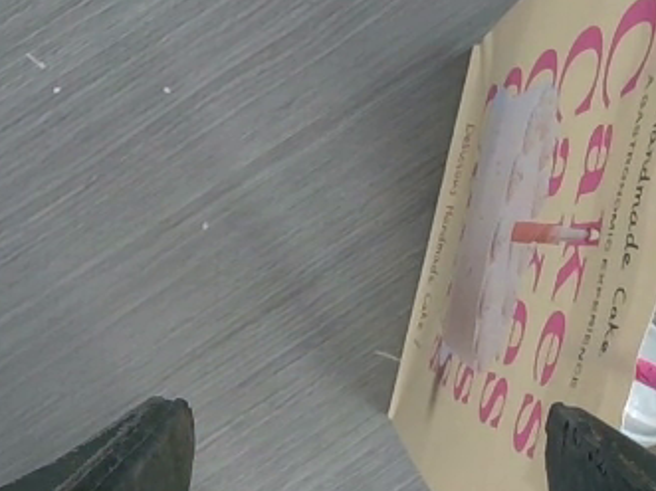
TCP lateral offset to the paper bag at [591, 82]: 6.7 cm right
the paper bag at [591, 82] camera range: 23.3 cm
